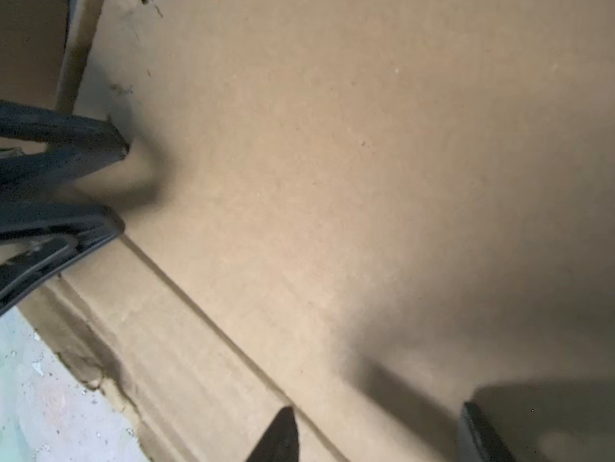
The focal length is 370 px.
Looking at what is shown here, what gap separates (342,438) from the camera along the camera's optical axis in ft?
0.379

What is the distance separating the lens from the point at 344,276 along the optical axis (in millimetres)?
107

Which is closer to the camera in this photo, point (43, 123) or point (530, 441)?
point (530, 441)

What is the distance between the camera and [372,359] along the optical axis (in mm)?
106

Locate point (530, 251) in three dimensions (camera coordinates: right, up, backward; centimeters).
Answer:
(5.3, -0.5, -7.9)

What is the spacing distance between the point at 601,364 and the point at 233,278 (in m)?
0.108

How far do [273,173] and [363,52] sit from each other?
1.68 inches

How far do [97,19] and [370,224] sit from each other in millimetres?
136

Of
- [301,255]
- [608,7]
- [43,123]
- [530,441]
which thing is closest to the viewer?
[608,7]

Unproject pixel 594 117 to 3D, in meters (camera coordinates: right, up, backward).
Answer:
(0.061, 0.022, -0.068)

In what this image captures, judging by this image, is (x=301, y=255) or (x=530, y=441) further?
(x=301, y=255)

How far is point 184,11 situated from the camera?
0.131 m

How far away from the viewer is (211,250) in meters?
0.135

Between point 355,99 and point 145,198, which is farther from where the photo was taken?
point 145,198

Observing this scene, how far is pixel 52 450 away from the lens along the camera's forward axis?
1.029 feet

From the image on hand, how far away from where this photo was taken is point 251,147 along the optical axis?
4.71 inches

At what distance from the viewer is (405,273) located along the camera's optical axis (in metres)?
0.097

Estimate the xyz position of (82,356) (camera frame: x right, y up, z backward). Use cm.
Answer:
(-9.6, -5.1, -18.5)

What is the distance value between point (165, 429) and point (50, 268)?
70 millimetres

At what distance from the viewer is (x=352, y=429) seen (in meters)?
0.113

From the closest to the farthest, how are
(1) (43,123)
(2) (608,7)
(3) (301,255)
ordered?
1. (2) (608,7)
2. (3) (301,255)
3. (1) (43,123)

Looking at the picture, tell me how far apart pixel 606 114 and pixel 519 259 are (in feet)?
0.114

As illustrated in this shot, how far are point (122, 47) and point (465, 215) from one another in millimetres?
140
